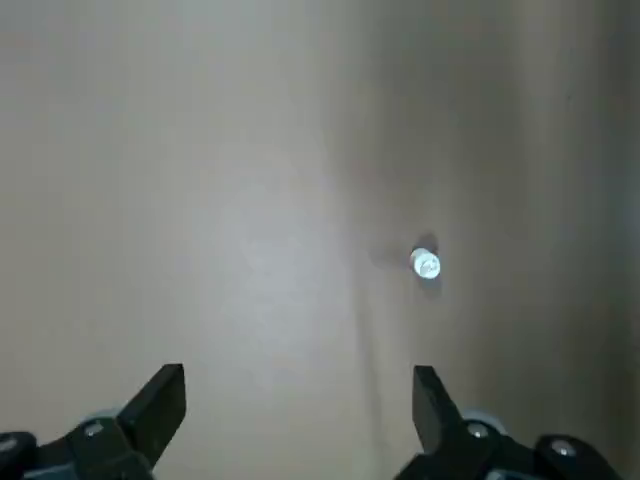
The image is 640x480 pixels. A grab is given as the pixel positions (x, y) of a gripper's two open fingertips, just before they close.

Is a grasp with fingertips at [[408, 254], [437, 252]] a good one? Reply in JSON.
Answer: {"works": true}

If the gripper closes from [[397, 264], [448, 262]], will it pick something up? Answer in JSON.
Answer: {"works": true}

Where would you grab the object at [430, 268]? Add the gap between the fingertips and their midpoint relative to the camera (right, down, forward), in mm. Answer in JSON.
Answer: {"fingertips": [[408, 275], [436, 247]], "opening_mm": 54, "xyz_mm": [141, 22, 542]}

